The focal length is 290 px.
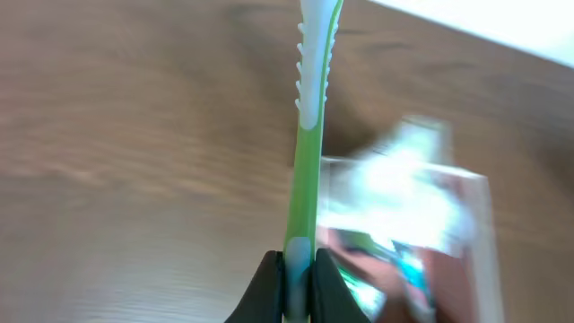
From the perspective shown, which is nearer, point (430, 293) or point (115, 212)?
point (115, 212)

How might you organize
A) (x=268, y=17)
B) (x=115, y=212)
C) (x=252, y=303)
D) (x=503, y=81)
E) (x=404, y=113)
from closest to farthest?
(x=252, y=303), (x=115, y=212), (x=268, y=17), (x=404, y=113), (x=503, y=81)

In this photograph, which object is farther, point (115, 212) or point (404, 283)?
point (404, 283)

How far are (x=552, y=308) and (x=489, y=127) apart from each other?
29.4 centimetres

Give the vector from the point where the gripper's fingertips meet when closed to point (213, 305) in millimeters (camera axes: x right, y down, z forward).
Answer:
(-82, 122, 220)

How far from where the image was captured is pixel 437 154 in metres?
0.450

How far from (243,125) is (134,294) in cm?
22.2

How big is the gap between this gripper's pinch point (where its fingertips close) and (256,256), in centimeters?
25.9

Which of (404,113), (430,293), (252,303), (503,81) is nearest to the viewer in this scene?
(252,303)

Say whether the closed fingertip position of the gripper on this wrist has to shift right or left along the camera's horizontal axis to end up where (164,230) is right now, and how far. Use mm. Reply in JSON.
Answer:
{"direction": "left", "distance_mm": 136}

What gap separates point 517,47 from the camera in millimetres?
549

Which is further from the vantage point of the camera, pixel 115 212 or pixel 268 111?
pixel 268 111

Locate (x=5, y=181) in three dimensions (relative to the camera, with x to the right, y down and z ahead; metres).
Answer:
(-0.284, 0.019, 0.289)

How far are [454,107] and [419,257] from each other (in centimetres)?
26.8

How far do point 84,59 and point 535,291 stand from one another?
0.702m

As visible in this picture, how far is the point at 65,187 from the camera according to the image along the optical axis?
0.991ft

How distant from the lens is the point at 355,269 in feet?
1.140

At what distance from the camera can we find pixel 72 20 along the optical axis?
13.47 inches

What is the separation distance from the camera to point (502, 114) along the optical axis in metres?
0.511

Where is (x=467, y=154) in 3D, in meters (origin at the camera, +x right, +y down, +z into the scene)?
(0.288, -0.012, 0.467)

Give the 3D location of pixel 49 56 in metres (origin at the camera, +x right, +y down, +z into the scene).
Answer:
(-0.272, -0.119, 0.326)

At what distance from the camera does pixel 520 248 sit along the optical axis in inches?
17.85

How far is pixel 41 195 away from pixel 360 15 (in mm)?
491

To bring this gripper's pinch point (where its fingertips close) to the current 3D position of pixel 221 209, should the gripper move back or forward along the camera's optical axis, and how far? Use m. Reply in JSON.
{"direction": "forward", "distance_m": 0.246}

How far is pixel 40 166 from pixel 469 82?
627mm

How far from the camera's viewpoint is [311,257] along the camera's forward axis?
0.084 meters

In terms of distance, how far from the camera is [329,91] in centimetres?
42.0
